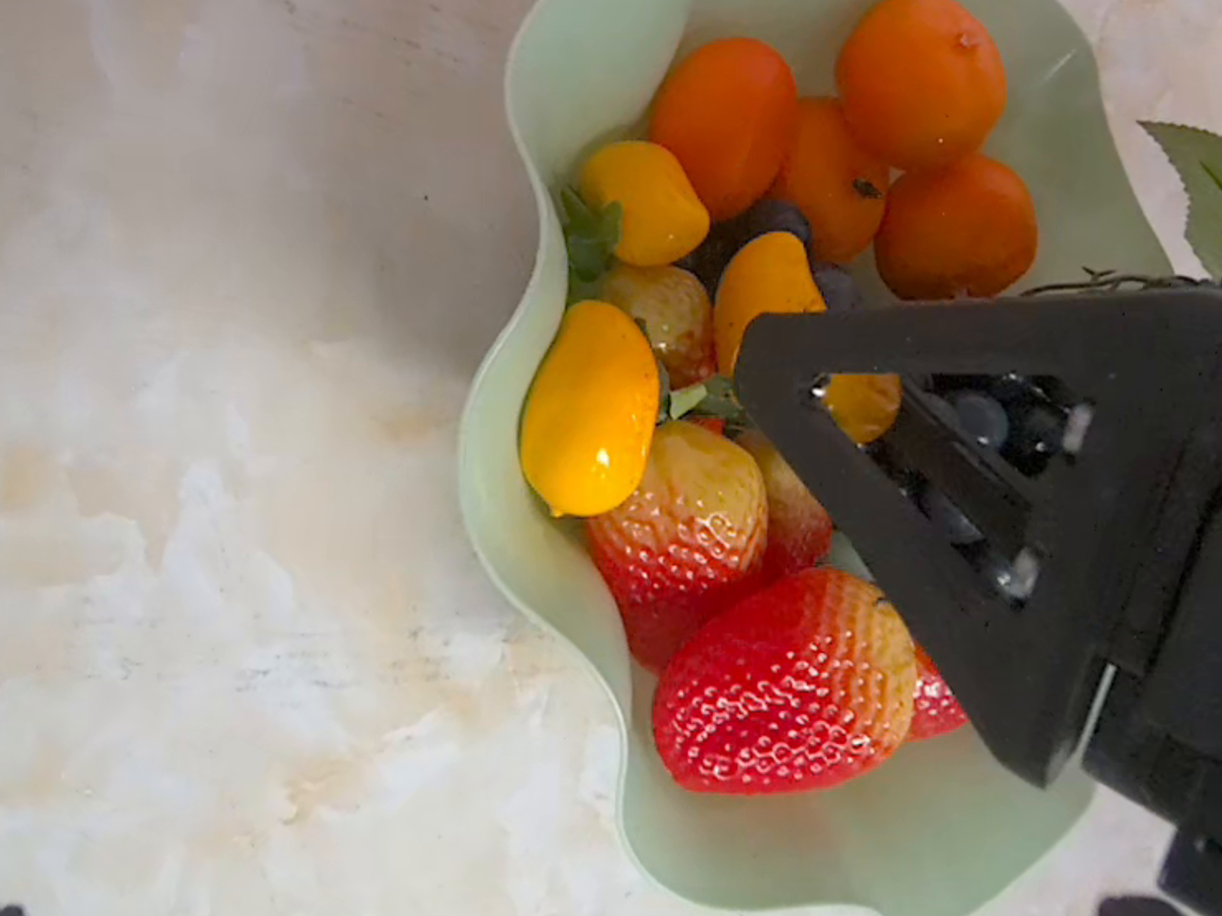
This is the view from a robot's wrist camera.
The range from the camera to the orange located at x=925, y=81 is 268 mm.
The physical width of the orange located at x=925, y=81 comes out to 41 mm.
